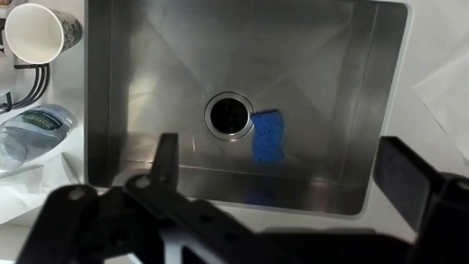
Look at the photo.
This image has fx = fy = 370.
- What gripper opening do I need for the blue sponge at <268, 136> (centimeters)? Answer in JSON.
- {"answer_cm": 6.7}
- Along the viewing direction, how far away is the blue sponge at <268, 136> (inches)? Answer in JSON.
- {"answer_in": 33.3}
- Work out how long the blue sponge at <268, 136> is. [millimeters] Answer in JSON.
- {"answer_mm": 124}
